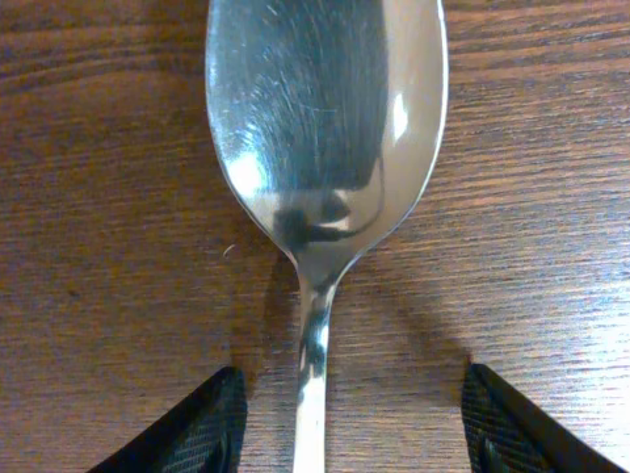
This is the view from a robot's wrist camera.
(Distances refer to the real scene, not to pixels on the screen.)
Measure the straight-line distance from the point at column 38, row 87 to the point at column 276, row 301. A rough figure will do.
0.07 m
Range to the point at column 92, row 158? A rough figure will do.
0.09 m
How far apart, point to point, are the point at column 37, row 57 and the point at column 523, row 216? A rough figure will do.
0.10 m
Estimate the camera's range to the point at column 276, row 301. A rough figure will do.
0.10 m
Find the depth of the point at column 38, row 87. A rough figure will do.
0.09 m
